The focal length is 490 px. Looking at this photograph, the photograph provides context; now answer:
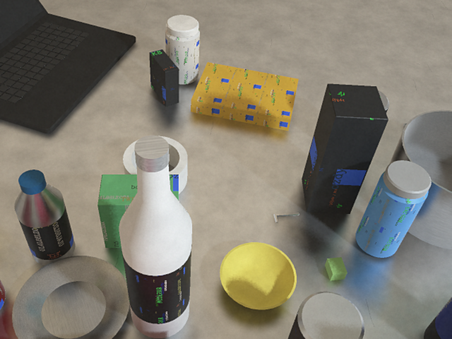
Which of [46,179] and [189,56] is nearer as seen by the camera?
[46,179]

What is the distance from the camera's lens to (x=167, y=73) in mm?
885

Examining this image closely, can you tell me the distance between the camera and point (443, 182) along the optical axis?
84.4 cm

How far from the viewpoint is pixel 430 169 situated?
2.834ft

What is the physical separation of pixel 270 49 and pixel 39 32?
0.508 m

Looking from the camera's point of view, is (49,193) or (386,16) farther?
(386,16)

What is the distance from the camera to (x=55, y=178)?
79.4 centimetres

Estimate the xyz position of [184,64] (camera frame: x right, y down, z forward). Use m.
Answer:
(-0.080, -0.203, 0.948)

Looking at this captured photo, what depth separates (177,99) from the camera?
94.0 centimetres

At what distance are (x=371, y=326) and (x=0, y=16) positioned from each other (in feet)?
3.027

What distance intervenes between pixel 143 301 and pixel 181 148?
0.299m

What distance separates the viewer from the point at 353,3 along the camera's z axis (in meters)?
1.280

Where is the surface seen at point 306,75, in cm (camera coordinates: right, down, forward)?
(17.1, -19.9, 104.1)

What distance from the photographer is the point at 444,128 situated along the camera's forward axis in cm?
82.7

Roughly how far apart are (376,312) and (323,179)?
0.654ft

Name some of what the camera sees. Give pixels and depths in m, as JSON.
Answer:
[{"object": "jar", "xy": [183, 46], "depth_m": 0.918}, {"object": "bottle", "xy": [156, 246], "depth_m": 0.483}]

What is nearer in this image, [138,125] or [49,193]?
[49,193]

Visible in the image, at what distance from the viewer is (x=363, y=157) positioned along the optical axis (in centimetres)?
69.3
